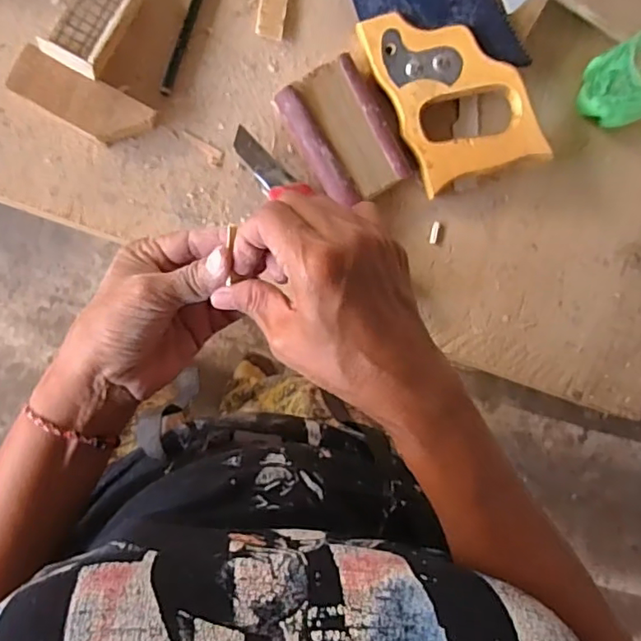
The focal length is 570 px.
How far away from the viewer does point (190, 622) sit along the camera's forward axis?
0.180 m

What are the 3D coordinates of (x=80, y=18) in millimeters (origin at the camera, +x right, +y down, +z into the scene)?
(-168, -209, 395)

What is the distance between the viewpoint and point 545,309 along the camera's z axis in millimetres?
500

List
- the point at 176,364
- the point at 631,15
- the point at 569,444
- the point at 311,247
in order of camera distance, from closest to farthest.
the point at 311,247 → the point at 176,364 → the point at 631,15 → the point at 569,444

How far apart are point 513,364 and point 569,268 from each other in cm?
9.5

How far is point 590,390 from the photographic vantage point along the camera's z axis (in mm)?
512

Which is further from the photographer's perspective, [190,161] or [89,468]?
[190,161]

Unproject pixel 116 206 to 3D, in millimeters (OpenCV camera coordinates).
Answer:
(-156, -86, 426)

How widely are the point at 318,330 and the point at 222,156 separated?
242mm

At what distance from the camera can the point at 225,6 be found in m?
0.439

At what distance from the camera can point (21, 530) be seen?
0.917 ft

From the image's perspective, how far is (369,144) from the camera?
1.452 feet

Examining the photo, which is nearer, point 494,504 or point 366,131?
point 494,504

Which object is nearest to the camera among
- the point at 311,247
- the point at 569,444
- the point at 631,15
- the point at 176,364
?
the point at 311,247

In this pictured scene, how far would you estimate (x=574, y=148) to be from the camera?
50.1cm

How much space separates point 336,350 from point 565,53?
1.298 ft

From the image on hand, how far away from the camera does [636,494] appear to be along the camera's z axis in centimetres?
145.1

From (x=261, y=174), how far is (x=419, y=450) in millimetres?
257

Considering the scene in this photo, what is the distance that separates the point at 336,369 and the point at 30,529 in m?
0.181

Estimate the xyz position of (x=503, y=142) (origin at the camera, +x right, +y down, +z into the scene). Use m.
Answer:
(0.137, -0.134, 0.451)

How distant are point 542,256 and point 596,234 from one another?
0.054 metres

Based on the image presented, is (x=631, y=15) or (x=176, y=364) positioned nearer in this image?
(x=176, y=364)

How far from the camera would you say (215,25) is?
1.437 feet
